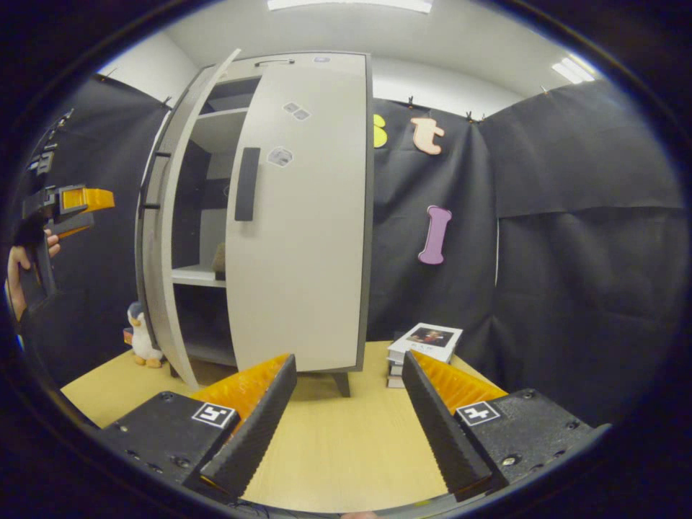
Estimate the distance that separates the wooden floor located at (344,440) and the spot at pixel (349,305). (in centimetres) The wooden floor located at (344,440) and the spot at pixel (349,305) sit about 31.9 cm from each other.
What's the camera's distance to the wooden floor located at (344,440) in centimetres? The camera is separated from the wooden floor located at (344,440) by 31.5 cm.
The spot at pixel (352,397): less than 70 cm from camera? Yes or no? Yes.
Report the point-to-point distance between the spot at pixel (454,263) and the spot at pixel (352,397). (in centimetres) The actual distance between the spot at pixel (454,263) and the spot at pixel (352,397) is close to 80.8 cm.
Which one is closer up, the spot at pixel (349,305) or the spot at pixel (487,340)? Of the spot at pixel (349,305) and the spot at pixel (487,340), the lower depth value goes to the spot at pixel (349,305).
